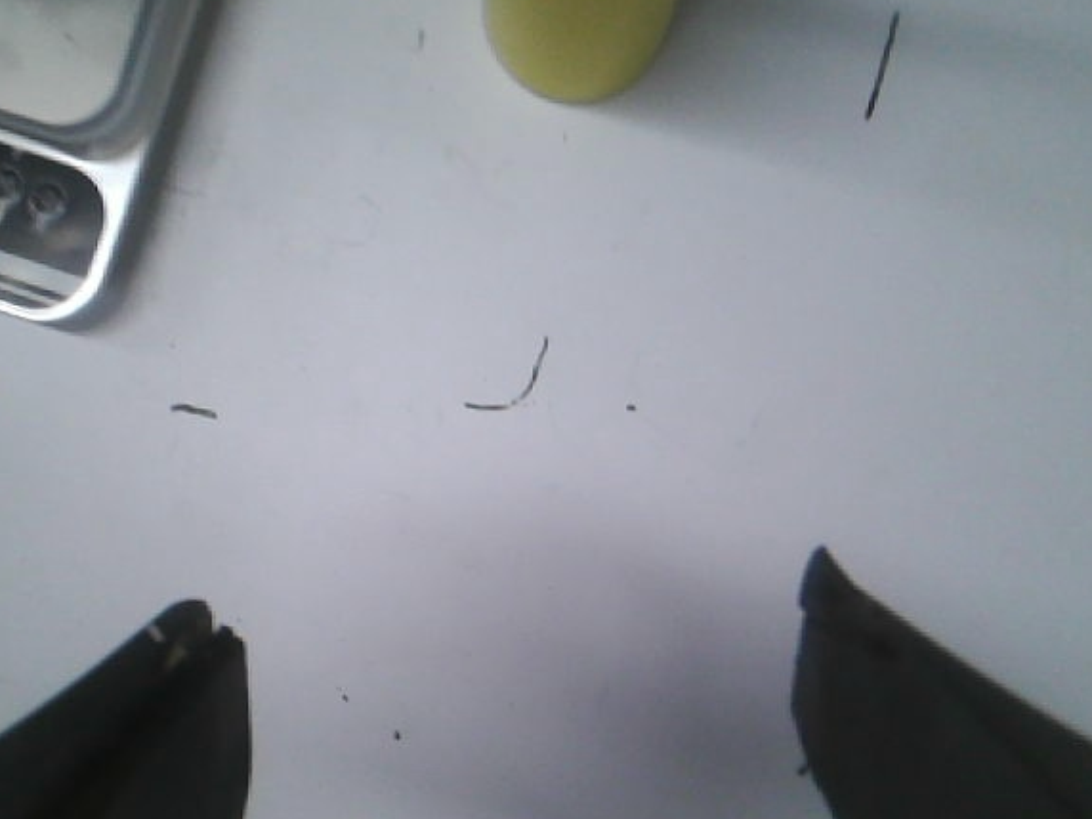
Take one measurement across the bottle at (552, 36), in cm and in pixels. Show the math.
Actual span: about 5.6 cm
Edge pixels: (489, 36), (663, 36)
Apparent span = 663 - 489 = 174 px
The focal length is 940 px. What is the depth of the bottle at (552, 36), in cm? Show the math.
Distance = focal length * actual span / apparent span = 940 * 5.6 / 174 = 30.3 cm
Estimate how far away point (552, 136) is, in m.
0.324
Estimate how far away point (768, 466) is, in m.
0.315
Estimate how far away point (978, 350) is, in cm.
31.9
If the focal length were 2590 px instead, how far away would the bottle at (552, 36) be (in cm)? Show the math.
Distance = focal length * actual span / apparent span = 2590 * 5.6 / 174 = 83.4 cm
